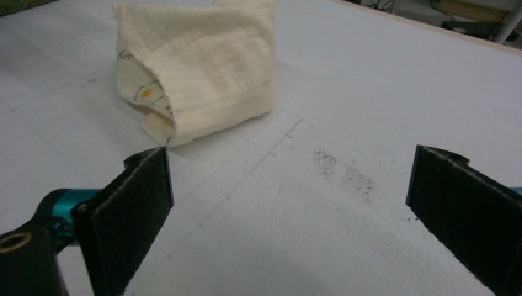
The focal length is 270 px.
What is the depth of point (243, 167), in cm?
19.2
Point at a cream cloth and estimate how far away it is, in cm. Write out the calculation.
Location: (195, 62)
Endpoints: (116, 75), (273, 71)
Span in pixels = √((273 - 116)² + (75 - 71)²) = 157 px
Physical span ≈ 12.9 cm
Distance from the camera = focal length · physical span / span in pixels = 270 · 12.9 / 157 = 22.2 cm
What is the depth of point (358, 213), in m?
0.171
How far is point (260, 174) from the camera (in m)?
0.188
